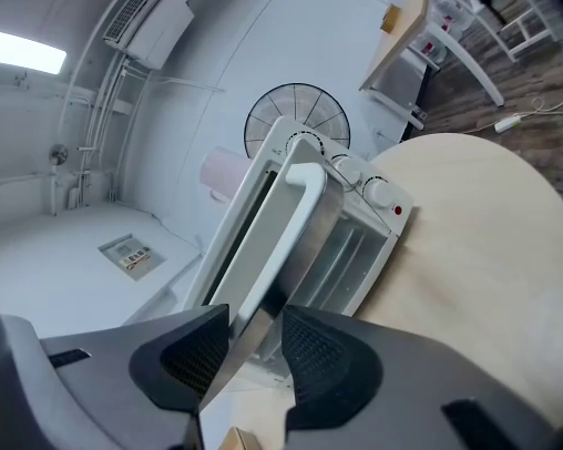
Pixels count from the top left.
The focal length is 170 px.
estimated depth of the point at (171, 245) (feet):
5.2
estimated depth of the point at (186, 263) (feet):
4.9
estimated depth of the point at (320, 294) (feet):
0.9
